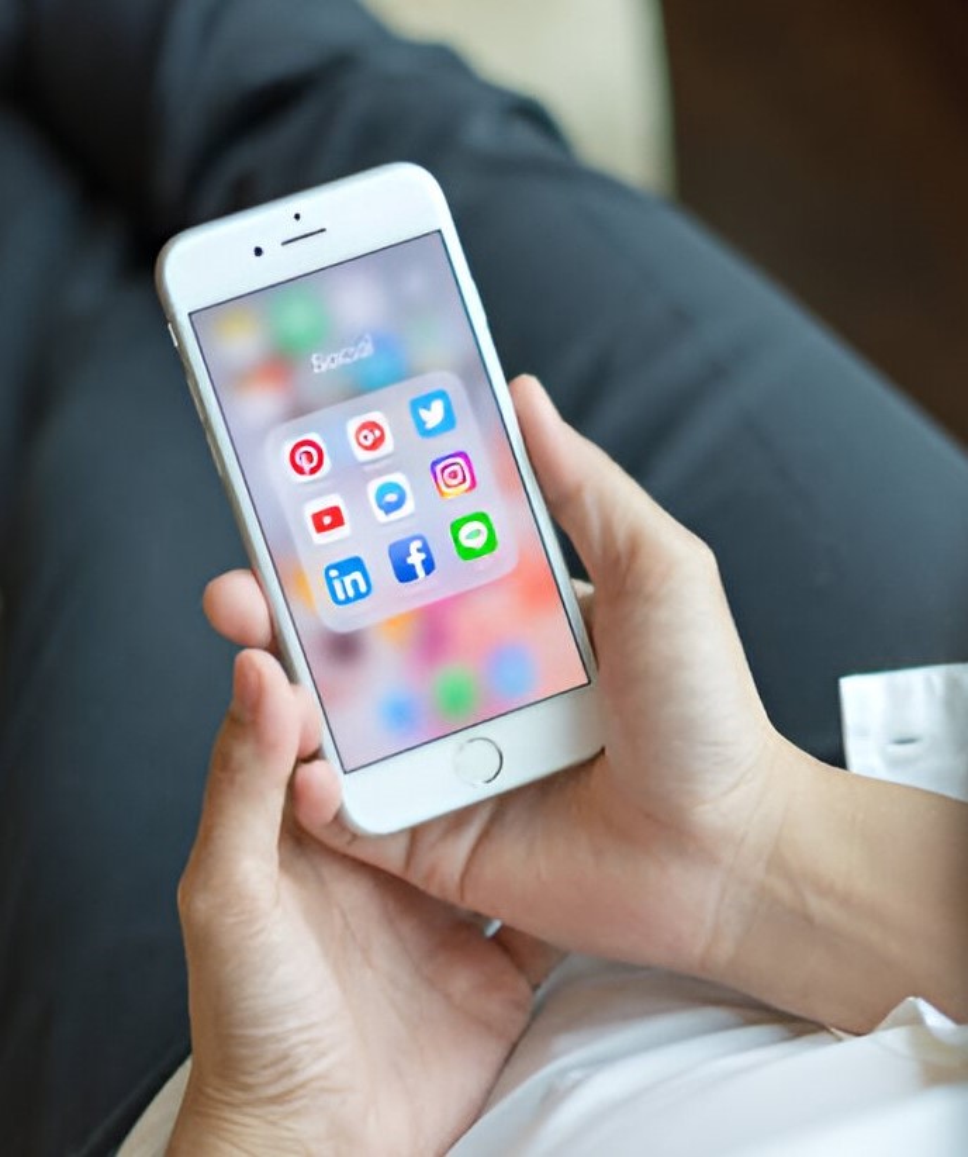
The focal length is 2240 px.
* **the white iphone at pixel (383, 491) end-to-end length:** 5 inches
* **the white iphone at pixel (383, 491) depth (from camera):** 19 inches
